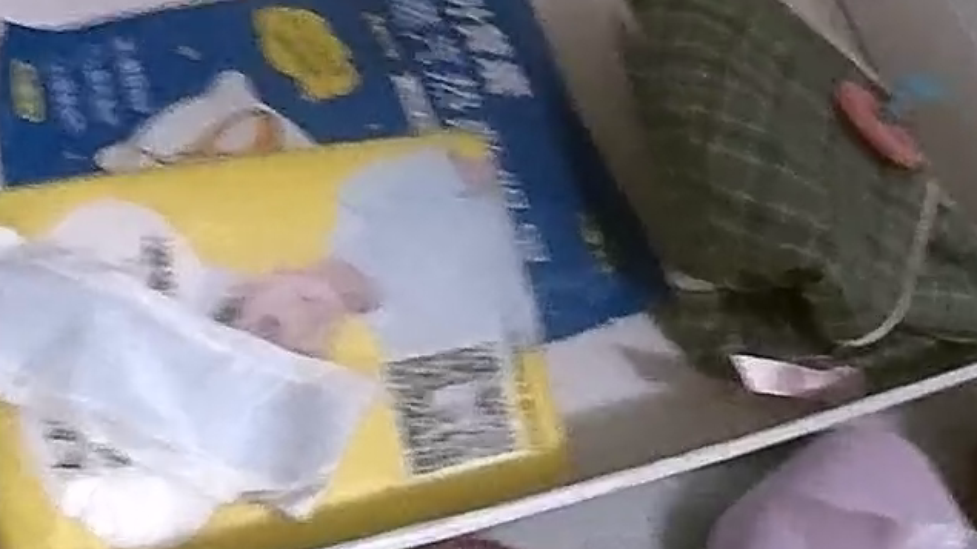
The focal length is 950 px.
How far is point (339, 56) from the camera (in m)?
0.188
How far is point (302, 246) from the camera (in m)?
0.151
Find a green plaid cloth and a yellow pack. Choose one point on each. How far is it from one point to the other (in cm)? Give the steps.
Green plaid cloth: pixel (793, 232), depth ≈ 17.2 cm
Yellow pack: pixel (331, 254), depth ≈ 15.4 cm
Offset across the image ≈ 8.1 cm
Depth offset = 17.2 - 15.4 = 1.8 cm
Total distance = √(offset across the image² + depth offset²) = √(8.1² + 1.8²) = 8.3 cm
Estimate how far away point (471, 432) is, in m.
0.159
